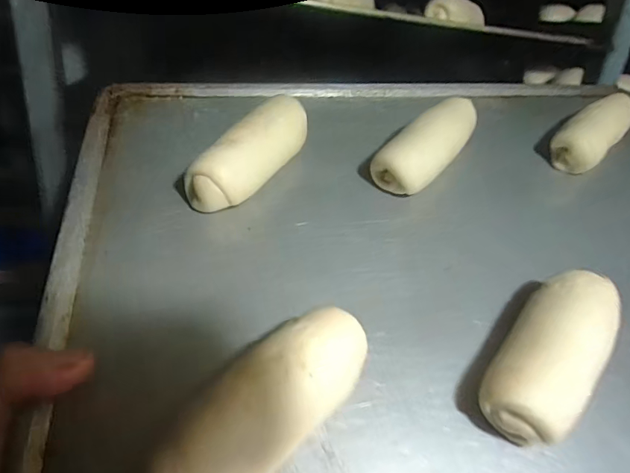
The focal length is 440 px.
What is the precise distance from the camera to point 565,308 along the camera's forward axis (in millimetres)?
201

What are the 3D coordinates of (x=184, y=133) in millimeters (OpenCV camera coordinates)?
(-88, -70, 302)

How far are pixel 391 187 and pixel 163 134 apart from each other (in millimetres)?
155

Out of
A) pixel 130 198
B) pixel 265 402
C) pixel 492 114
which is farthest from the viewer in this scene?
pixel 492 114

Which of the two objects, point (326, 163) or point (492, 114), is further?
point (492, 114)

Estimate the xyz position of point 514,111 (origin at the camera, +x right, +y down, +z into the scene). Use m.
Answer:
(0.168, -0.105, 0.369)

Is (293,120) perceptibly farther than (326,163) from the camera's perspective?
No

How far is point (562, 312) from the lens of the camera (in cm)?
19.9

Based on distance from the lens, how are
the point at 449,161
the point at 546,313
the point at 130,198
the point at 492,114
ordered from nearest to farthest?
the point at 546,313
the point at 130,198
the point at 449,161
the point at 492,114

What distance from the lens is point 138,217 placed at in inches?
9.91

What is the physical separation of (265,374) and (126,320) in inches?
3.44

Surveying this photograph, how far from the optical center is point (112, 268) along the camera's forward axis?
229mm

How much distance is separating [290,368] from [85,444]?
3.30 inches

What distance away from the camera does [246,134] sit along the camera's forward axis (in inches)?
10.18

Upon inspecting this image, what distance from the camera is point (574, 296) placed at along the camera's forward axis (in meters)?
0.204

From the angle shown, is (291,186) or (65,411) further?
(291,186)

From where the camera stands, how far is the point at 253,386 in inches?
6.23

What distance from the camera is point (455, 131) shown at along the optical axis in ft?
0.980

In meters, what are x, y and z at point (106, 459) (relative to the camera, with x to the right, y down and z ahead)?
(-0.078, 0.083, 0.167)

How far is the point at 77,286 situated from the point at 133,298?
27 mm

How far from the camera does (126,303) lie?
0.716ft

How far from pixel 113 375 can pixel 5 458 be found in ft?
0.143

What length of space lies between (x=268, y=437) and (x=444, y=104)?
0.812 feet
